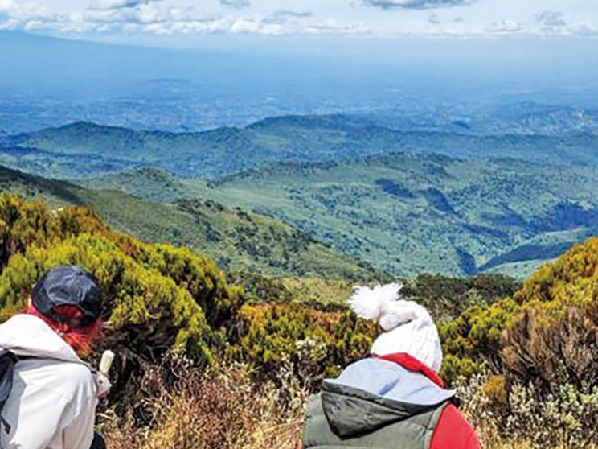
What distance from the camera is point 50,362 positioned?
3.56m

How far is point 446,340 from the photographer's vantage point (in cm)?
1126

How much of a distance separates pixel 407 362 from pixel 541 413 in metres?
4.45

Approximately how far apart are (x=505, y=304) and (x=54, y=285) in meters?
8.60

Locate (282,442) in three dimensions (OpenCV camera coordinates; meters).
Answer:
(-0.10, 1.51, 6.14)

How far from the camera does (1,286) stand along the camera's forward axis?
7290 millimetres

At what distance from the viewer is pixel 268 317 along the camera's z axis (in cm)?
1073

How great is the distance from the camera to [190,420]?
6184 millimetres

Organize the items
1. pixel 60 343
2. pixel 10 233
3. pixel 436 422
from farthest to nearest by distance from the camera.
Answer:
pixel 10 233, pixel 60 343, pixel 436 422

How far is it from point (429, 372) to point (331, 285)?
224 ft

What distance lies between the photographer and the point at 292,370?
29.8ft

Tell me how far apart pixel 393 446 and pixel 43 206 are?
7626mm

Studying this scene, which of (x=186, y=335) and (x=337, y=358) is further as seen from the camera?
(x=337, y=358)

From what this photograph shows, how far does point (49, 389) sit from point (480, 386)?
19.3 ft

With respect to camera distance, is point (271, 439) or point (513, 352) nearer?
point (271, 439)

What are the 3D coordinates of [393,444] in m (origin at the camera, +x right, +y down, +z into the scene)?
(0.34, 0.77, 3.04)

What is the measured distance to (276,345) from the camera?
379 inches

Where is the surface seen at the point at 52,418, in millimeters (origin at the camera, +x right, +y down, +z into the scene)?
(-958, 755, 3537)

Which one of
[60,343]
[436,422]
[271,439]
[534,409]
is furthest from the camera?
[534,409]

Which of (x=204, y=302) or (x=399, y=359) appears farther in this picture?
(x=204, y=302)

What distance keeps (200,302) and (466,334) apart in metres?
3.51

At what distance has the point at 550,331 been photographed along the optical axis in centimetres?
796

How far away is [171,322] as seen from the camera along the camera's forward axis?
780 cm
